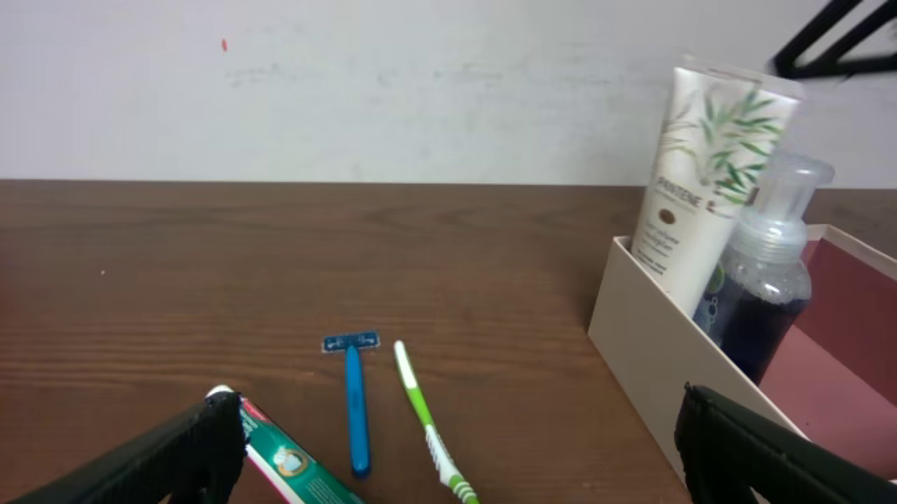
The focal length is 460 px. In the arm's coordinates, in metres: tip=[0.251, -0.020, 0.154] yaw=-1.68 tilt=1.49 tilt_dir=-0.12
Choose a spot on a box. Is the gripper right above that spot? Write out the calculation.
Box: pixel (827, 391)
Spot straight below the gripper: below the image
Gap right in the image ~ 0.285 m
Gap up in the image ~ 0.165 m
Image right, in the arm's axes = (cos(yaw), sin(yaw)) = (cos(-1.68), sin(-1.68)) = (-0.109, -0.994)
Image up, in the arm's axes = (-sin(yaw), cos(yaw)) = (0.994, -0.109)
Move = gap right * image right + gap up * image up = 0.285 * (-0.109, -0.994) + 0.165 * (0.994, -0.109) = (0.133, -0.301) m
New position = tip + move = (0.251, -0.020) + (0.133, -0.301) = (0.384, -0.321) m
Length of the move = sqrt(0.133**2 + (-0.301)**2) = 0.329 m
Lined up (within 0.02 m)? 0.329 >= 0.02, so no
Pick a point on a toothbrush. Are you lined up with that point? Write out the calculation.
Toothbrush: pixel (453, 480)
Spot straight below the gripper: below the image
Gap right in the image ~ 0.013 m
Gap up in the image ~ 0.084 m
Image right, in the arm's axes = (cos(yaw), sin(yaw)) = (cos(-1.68), sin(-1.68)) = (-0.109, -0.994)
Image up, in the arm's axes = (-sin(yaw), cos(yaw)) = (0.994, -0.109)
Move = gap right * image right + gap up * image up = 0.013 * (-0.109, -0.994) + 0.084 * (0.994, -0.109) = (0.082, -0.022) m
New position = tip + move = (0.251, -0.020) + (0.082, -0.022) = (0.333, -0.042) m
Length of the move = sqrt(0.082**2 + (-0.022)**2) = 0.085 m
Lined up (within 0.02 m)? 0.085 >= 0.02, so no
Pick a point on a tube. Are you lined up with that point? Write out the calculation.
Tube: pixel (733, 104)
Spot straight below the gripper: below the image
Gap right in the image ~ 0.145 m
Gap up in the image ~ 0.178 m
Image right, in the arm's axes = (cos(yaw), sin(yaw)) = (cos(-1.68), sin(-1.68)) = (-0.109, -0.994)
Image up, in the arm's axes = (-sin(yaw), cos(yaw)) = (0.994, -0.109)
Move = gap right * image right + gap up * image up = 0.145 * (-0.109, -0.994) + 0.178 * (0.994, -0.109) = (0.161, -0.164) m
New position = tip + move = (0.251, -0.020) + (0.161, -0.164) = (0.412, -0.184) m
Length of the move = sqrt(0.161**2 + (-0.164)**2) = 0.230 m
Lined up (within 0.02 m)? 0.230 >= 0.02, so no
